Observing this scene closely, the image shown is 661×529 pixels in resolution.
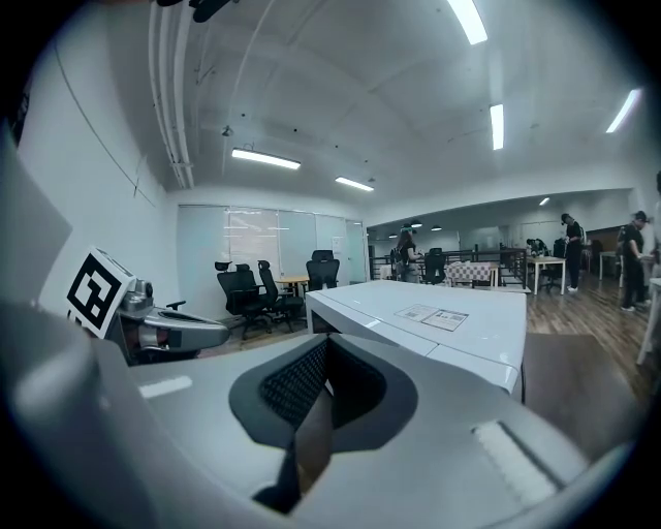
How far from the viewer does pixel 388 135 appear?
9.621 feet

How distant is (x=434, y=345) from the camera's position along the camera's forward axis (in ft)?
0.422

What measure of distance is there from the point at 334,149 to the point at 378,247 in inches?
159.37

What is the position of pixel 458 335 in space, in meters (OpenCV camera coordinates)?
(0.140, 0.085, 0.133)

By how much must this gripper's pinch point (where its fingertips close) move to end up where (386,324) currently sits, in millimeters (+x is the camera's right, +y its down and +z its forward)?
(83, 37, 89)

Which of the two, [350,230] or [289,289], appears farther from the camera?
[350,230]

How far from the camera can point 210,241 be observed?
2811mm

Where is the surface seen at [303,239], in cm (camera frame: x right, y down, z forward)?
(-73.9, -52.0, 416.7)

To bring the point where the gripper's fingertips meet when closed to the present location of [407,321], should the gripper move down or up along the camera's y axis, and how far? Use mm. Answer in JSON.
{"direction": "down", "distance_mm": 34}

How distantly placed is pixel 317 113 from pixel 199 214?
3.136 m

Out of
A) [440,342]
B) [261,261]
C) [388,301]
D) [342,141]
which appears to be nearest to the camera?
[440,342]

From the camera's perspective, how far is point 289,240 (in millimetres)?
3932

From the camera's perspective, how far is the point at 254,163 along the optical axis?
325.0cm

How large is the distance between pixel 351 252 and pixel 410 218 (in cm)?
222.2

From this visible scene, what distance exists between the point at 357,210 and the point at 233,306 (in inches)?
193.65

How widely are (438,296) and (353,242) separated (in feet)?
16.896

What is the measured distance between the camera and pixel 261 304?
2.412m

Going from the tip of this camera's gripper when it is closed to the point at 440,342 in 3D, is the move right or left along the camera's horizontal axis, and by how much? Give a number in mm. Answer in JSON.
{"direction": "right", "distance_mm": 121}

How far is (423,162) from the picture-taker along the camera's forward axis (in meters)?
3.704

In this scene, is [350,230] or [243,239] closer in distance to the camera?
[243,239]

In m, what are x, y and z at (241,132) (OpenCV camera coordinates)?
(-1.778, -2.503, 2.357)

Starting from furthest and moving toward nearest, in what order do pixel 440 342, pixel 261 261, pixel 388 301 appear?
pixel 261 261, pixel 388 301, pixel 440 342

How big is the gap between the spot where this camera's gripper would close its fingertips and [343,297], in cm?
25.9

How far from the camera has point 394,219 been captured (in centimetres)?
486.1

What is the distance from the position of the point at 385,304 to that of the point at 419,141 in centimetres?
443.4

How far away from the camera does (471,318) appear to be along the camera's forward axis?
159 millimetres
